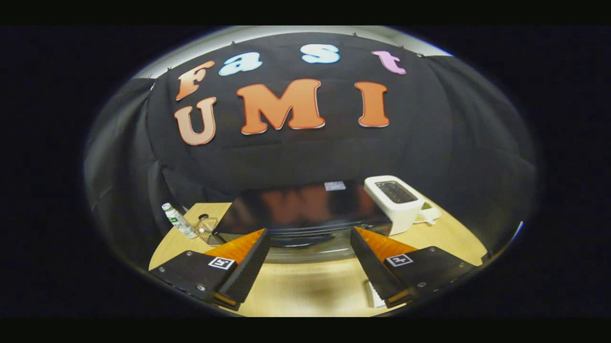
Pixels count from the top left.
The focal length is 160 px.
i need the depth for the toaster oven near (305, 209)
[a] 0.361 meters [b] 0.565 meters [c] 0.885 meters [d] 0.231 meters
[a]
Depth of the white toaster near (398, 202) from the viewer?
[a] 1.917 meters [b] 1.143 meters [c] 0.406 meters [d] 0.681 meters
[c]
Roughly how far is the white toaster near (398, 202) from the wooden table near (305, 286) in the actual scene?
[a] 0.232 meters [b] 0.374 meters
[b]
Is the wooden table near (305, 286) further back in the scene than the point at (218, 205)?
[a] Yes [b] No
[b]
